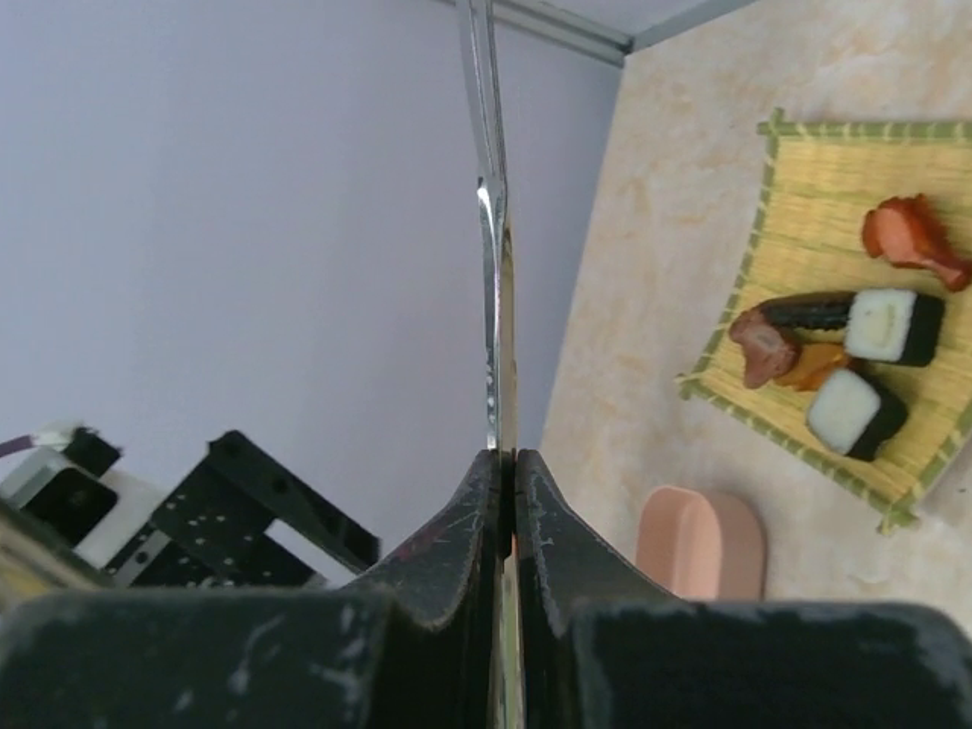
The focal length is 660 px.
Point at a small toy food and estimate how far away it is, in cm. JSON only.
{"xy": [893, 318], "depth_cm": 35.3}
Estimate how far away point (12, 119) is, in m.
0.598
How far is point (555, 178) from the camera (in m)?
0.794
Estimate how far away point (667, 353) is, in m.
0.591
